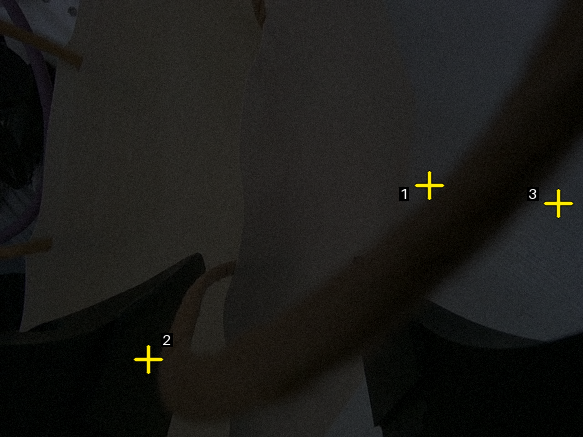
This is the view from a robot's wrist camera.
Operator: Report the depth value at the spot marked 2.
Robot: 3.7 inches
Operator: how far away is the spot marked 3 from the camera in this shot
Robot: 12.6 inches
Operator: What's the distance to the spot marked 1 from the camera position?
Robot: 14.5 inches
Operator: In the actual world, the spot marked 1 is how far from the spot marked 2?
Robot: 13.2 inches
